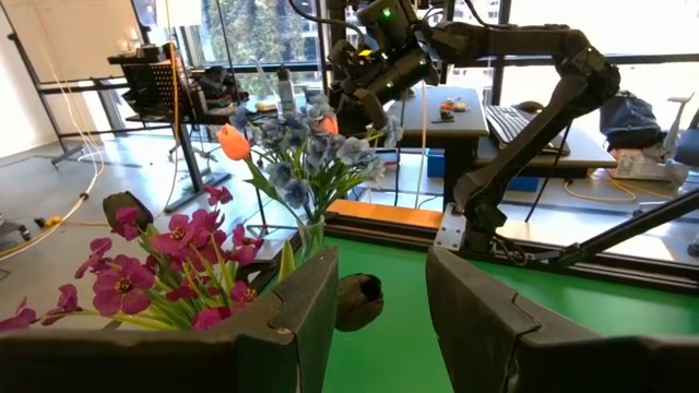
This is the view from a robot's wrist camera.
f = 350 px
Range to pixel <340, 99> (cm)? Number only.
49
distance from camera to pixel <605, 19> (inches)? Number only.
103
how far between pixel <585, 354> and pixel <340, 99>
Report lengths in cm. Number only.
48
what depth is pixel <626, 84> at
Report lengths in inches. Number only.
106
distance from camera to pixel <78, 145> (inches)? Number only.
162
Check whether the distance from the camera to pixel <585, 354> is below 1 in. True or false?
False
